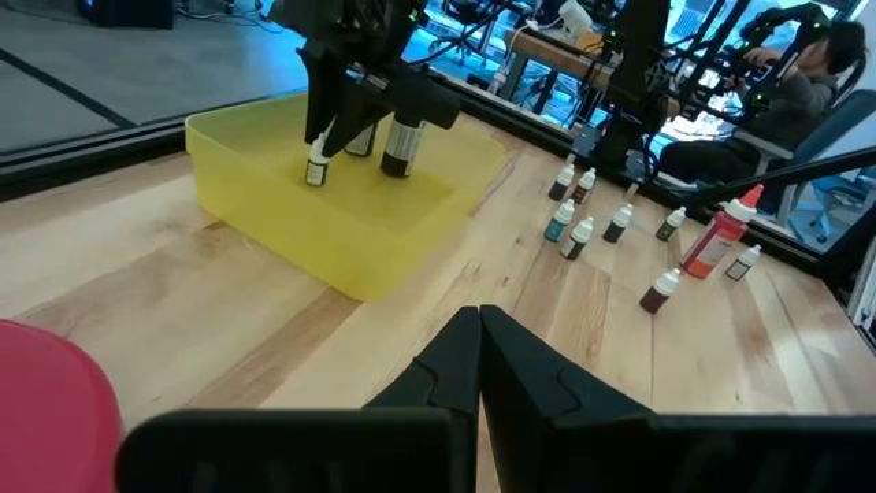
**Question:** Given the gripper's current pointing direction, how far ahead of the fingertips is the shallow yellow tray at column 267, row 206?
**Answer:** Approximately 20.5 cm

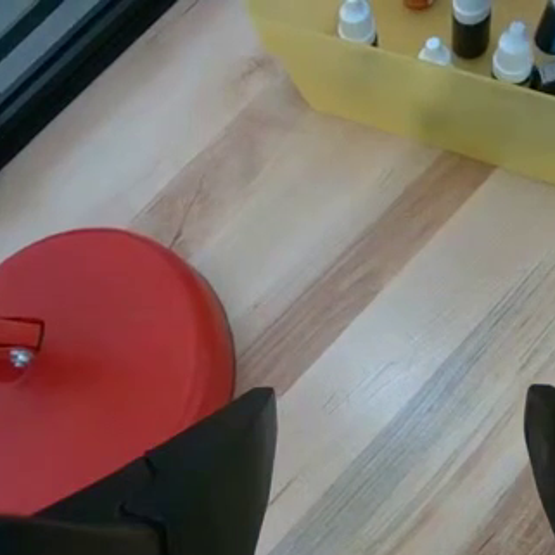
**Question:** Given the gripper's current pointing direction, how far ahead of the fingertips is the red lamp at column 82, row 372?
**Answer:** Approximately 12.6 cm

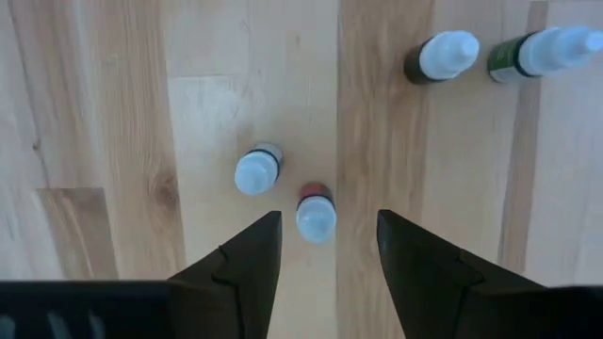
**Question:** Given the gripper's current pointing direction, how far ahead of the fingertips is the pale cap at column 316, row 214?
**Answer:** Approximately 1.8 cm

